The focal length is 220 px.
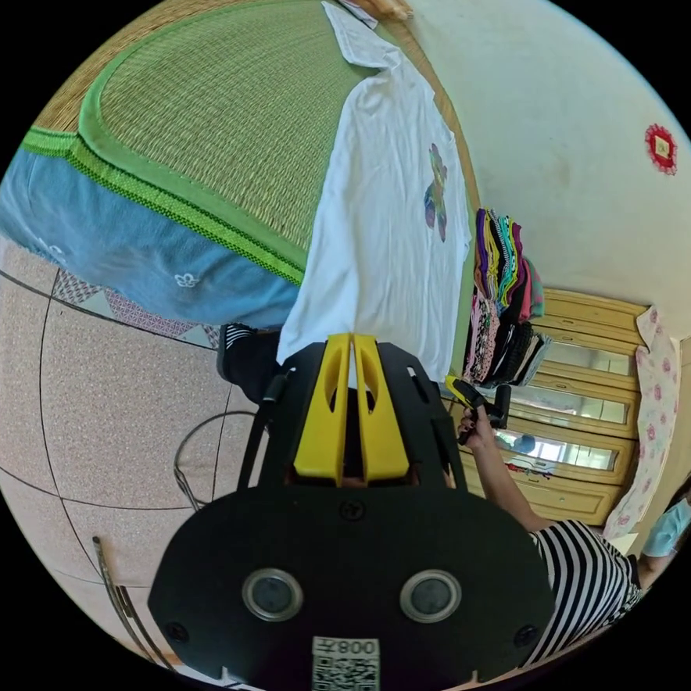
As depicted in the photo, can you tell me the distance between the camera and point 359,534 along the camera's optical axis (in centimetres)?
4.2

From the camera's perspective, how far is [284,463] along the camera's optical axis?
62 mm

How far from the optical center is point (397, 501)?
4.8cm

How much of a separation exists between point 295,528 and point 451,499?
0.135 ft

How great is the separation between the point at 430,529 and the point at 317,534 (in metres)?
0.03

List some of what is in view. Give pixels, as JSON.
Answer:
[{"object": "white short-sleeved shirt", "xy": [381, 197]}, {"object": "blue bedcover", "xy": [131, 237]}]

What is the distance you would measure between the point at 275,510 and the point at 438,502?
4.3cm

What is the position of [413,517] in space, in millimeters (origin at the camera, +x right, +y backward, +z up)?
(17, -44, -44)

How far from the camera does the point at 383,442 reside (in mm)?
69

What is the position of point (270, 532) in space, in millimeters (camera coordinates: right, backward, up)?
(-19, -41, -46)

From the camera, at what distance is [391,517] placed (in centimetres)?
4.4

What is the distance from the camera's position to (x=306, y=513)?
0.150 feet

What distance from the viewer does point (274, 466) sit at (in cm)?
6.1

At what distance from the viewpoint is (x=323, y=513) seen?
4.6 cm
